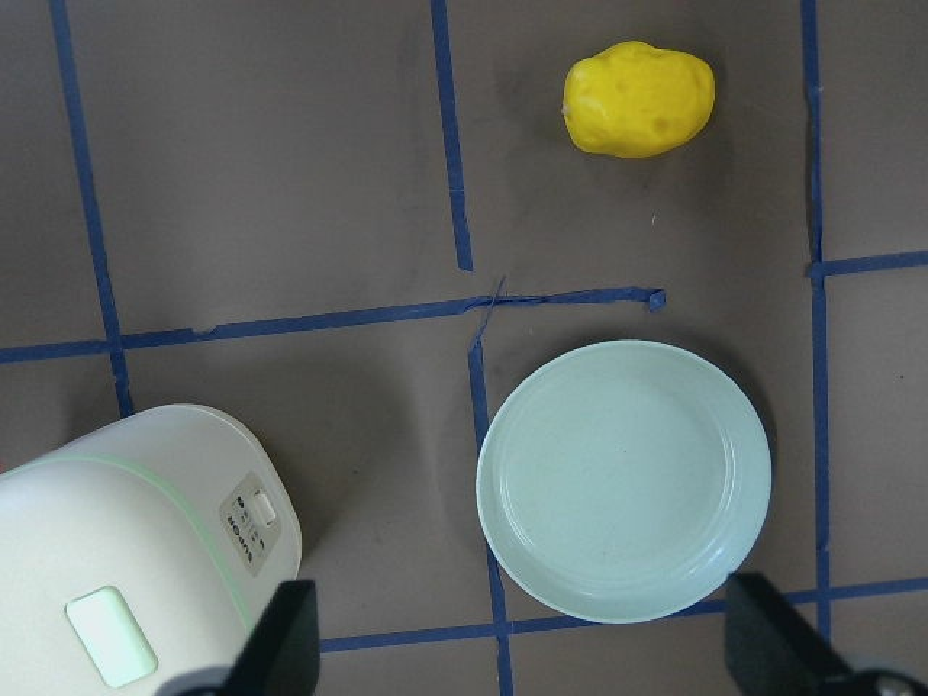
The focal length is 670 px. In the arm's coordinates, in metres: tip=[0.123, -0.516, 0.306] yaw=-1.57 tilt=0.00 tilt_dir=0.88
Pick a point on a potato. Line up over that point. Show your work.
Potato: pixel (637, 97)
Where the gripper would land: (487, 391)
Gap right in the picture: about 0.086 m
Gap up in the picture: about 0.180 m
Picture right, in the arm's axes = (cos(yaw), sin(yaw)) = (cos(-1.57), sin(-1.57)) = (0.001, -1.000)
Picture up, in the arm's axes = (-sin(yaw), cos(yaw)) = (1.000, 0.001)
Move = gap right * picture right + gap up * picture up = 0.086 * (0.001, -1.000) + 0.180 * (1.000, 0.001) = (0.180, -0.086) m
Goal = tip + move = (0.123, -0.516) + (0.180, -0.086) = (0.303, -0.602) m
Length of the move = sqrt(0.180^2 + (-0.086)^2) = 0.199 m
Lined up to begin with (within 0.02 m)? 0.199 >= 0.02, so no
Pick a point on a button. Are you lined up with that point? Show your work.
Button: pixel (266, 506)
Where the gripper would land: (487, 391)
Gap right in the picture: about -0.136 m
Gap up in the picture: about -0.057 m
Picture right, in the arm's axes = (cos(yaw), sin(yaw)) = (cos(-1.57), sin(-1.57)) = (0.001, -1.000)
Picture up, in the arm's axes = (-sin(yaw), cos(yaw)) = (1.000, 0.001)
Move = gap right * picture right + gap up * picture up = -0.136 * (0.001, -1.000) + (-0.057) * (1.000, 0.001) = (-0.057, 0.136) m
Goal = tip + move = (0.123, -0.516) + (-0.057, 0.136) = (0.066, -0.380) m
Length of the move = sqrt((-0.057)^2 + 0.136^2) = 0.147 m
Lined up (within 0.02 m)? 0.147 >= 0.02, so no
